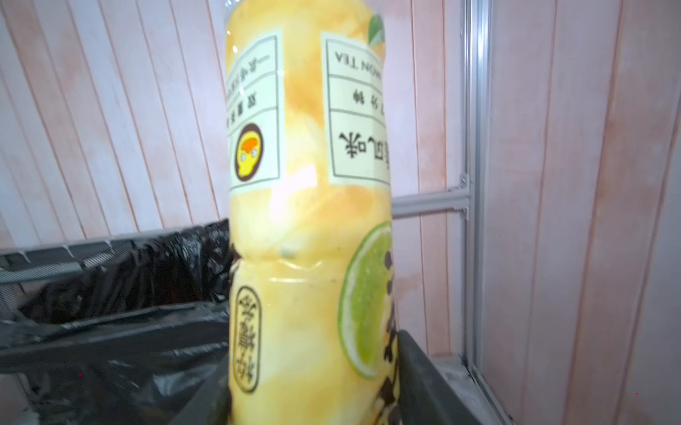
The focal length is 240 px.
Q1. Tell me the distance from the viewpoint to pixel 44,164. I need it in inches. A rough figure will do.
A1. Somewhere near 22 in.

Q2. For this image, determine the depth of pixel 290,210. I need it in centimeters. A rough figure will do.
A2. Around 6 cm.

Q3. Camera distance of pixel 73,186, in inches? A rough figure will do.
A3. 22 in.

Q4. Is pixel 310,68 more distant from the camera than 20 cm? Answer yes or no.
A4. no

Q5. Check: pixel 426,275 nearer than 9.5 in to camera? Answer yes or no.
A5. no

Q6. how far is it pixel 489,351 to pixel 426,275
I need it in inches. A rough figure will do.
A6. It's about 8 in.

